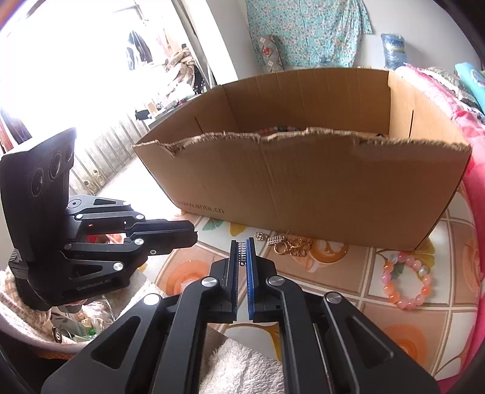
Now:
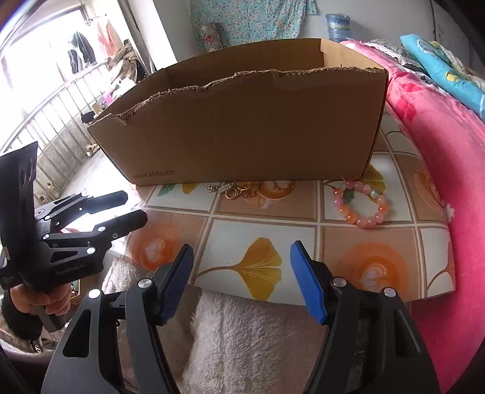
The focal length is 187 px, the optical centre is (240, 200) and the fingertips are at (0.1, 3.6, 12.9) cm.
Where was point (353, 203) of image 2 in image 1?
[400, 279]
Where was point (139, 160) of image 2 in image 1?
[186, 190]
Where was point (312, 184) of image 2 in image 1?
[365, 252]
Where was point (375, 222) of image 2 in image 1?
[415, 304]
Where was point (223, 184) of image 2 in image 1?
[274, 234]
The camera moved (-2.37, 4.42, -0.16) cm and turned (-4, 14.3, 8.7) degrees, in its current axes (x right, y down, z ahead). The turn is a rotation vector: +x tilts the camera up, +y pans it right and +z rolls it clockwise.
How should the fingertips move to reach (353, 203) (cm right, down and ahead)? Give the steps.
Match in image 1: (400, 279)
Lens distortion: too large to triangulate
Depth by eye ≈ 14.7 cm
Right of the camera ≈ 10.2 cm
Down from the camera ≈ 0.3 cm
Offset = (right, down, depth) - fingertips = (10.2, 0.3, 14.7) - (0.1, 3.6, 12.9) = (10.1, -3.3, 1.8) cm
Between the fingers? no
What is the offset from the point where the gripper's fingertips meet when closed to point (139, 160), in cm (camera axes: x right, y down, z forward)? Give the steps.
Match in image 1: (186, 190)
Lens distortion: too large to triangulate
Depth by eye ≈ 18.8 cm
Right of the camera ≈ -11.5 cm
Down from the camera ≈ -4.6 cm
Offset = (right, down, depth) - fingertips = (-11.5, -4.6, 18.8) - (0.1, 3.6, 12.9) = (-11.6, -8.2, 5.9) cm
Between the fingers? no
